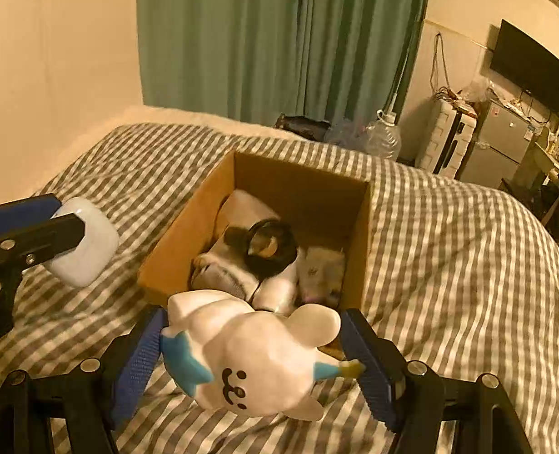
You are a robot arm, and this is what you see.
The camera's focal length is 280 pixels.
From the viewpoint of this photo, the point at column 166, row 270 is 25.0 cm away.
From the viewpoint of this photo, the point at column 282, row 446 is 17.8 cm away.
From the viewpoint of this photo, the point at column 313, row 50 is 190.0 cm away.
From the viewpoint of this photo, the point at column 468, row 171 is 157.1 cm away.
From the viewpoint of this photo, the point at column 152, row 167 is 45.0 cm away.
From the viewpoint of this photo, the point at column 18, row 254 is 7.7 cm away.
